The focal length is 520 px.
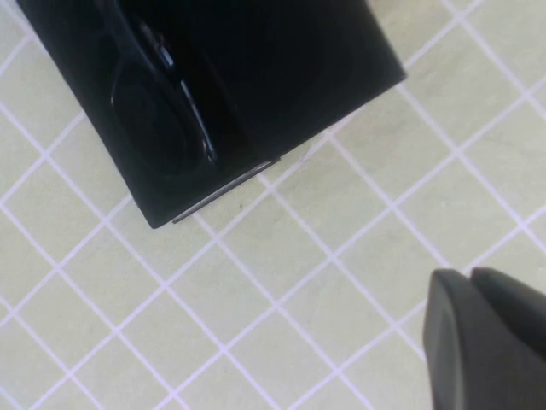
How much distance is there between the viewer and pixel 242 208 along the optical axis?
0.876ft

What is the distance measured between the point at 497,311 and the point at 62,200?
0.790ft

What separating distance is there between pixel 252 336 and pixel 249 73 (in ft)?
0.455

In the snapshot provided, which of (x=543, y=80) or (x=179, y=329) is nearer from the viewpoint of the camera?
(x=543, y=80)

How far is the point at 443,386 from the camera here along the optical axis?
0.352 feet

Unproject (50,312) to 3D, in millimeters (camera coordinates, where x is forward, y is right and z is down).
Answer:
(290, -123, 54)

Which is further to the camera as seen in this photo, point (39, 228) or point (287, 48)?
point (39, 228)

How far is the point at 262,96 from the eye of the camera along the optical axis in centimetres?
21.7

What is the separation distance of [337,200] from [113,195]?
11.8cm

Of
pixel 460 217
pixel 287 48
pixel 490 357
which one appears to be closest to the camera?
pixel 490 357

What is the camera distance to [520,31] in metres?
0.235

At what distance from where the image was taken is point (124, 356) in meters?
0.289

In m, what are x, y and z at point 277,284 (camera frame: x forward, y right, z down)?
(0.271, 0.003, 0.036)

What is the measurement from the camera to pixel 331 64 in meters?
0.206

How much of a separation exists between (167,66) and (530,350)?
189mm

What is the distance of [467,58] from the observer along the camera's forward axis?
0.240 metres

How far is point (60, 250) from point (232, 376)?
0.381 feet

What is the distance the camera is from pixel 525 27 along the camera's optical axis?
23.5 cm

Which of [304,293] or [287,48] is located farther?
[304,293]

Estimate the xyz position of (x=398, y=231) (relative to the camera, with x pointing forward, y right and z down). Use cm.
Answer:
(25.9, 6.4, 0.8)

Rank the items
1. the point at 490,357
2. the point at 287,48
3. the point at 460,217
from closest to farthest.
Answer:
the point at 490,357, the point at 287,48, the point at 460,217

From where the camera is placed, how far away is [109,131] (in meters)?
0.236

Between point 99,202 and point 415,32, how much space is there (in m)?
0.179
